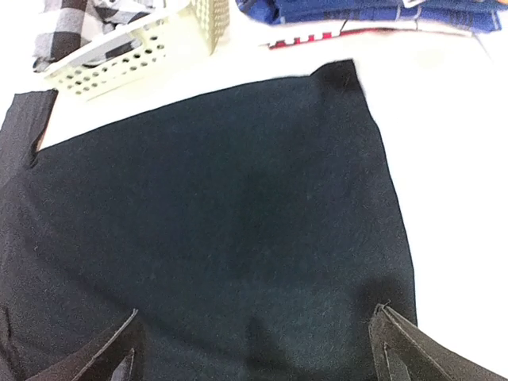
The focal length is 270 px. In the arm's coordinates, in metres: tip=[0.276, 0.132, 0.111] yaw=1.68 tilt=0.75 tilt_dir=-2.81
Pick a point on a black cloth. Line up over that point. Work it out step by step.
Black cloth: pixel (233, 213)
Going straight down, the gripper lands at: (285, 300)
Error right in the picture ≈ -0.039 m
Error up in the picture ≈ 0.069 m
Picture right, in the arm's axes = (cos(yaw), sin(yaw)) = (cos(1.68), sin(1.68)) = (-0.109, 0.994)
Picture up, in the arm's axes = (-sin(yaw), cos(yaw)) = (-0.994, -0.109)
Move = error right × picture right + error up × picture up = -0.039 × (-0.109, 0.994) + 0.069 × (-0.994, -0.109) = (-0.064, -0.046) m
Goal = tip + move = (0.276, 0.132) + (-0.064, -0.046) = (0.212, 0.086) m
Length of the move = √((-0.064)² + (-0.046)²) = 0.079 m
Lined up to begin with (within 0.02 m)? 0.079 ≥ 0.02, so no
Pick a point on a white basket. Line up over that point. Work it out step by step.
White basket: pixel (182, 32)
Going straight down, the gripper lands at: (285, 300)
Error right in the picture ≈ -0.079 m
Error up in the picture ≈ 0.237 m
Picture right, in the arm's axes = (cos(yaw), sin(yaw)) = (cos(1.68), sin(1.68)) = (-0.109, 0.994)
Picture up, in the arm's axes = (-sin(yaw), cos(yaw)) = (-0.994, -0.109)
Move = error right × picture right + error up × picture up = -0.079 × (-0.109, 0.994) + 0.237 × (-0.994, -0.109) = (-0.227, -0.104) m
Goal = tip + move = (0.276, 0.132) + (-0.227, -0.104) = (0.049, 0.028) m
Length of the move = √((-0.227)² + (-0.104)²) = 0.250 m
Lined up to begin with (within 0.02 m)? 0.250 ≥ 0.02, so no
